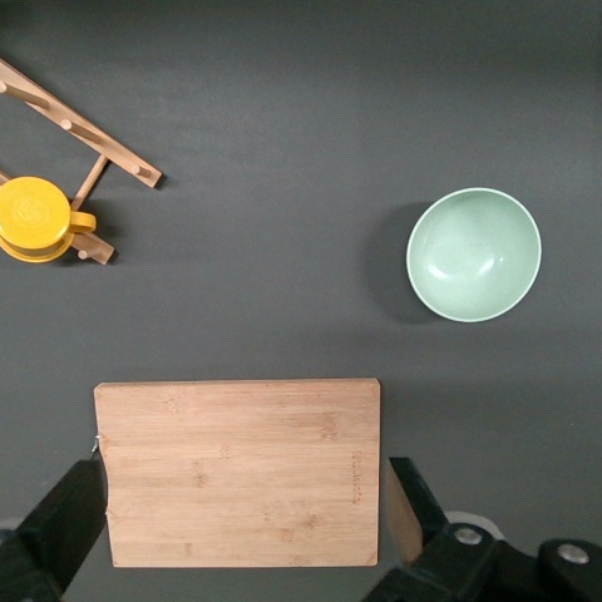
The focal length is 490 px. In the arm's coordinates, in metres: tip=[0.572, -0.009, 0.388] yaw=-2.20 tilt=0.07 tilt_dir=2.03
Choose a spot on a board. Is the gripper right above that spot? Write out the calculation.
Board: pixel (232, 473)
Where the gripper would land: (279, 308)
Gap right in the image ≈ -0.060 m
Gap up in the image ≈ -0.196 m
Image right, in the arm's axes = (cos(yaw), sin(yaw)) = (cos(-2.20), sin(-2.20)) = (-0.589, -0.808)
Image up, in the arm's axes = (-sin(yaw), cos(yaw)) = (0.808, -0.589)
Move = gap right * image right + gap up * image up = -0.060 * (-0.589, -0.808) + (-0.196) * (0.808, -0.589) = (-0.123, 0.164) m
Target = tip + move = (0.572, -0.009) + (-0.123, 0.164) = (0.449, 0.155) m
Distance to move = sqrt((-0.123)^2 + 0.164^2) = 0.205 m
Lined up (within 0.02 m)? 0.205 >= 0.02, so no
